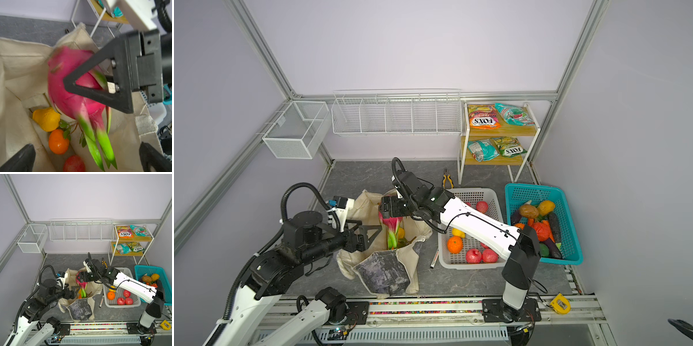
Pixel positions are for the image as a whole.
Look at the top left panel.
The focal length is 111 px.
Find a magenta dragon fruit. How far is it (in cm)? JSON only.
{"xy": [58, 86], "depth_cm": 13.7}
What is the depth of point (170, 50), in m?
0.11
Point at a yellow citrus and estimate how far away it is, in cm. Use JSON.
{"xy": [46, 118], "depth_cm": 30.1}
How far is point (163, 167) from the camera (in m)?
0.06
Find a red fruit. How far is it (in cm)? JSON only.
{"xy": [74, 169], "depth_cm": 28.1}
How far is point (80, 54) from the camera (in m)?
0.14
